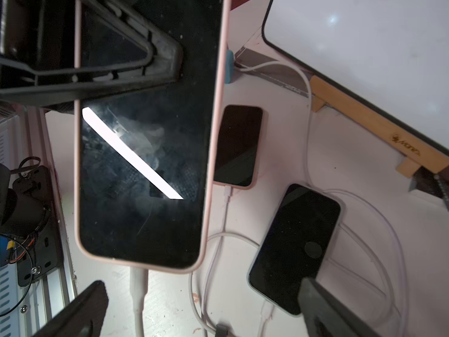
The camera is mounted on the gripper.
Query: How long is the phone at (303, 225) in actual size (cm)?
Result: 15.0
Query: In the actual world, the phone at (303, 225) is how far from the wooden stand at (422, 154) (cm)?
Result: 16.1
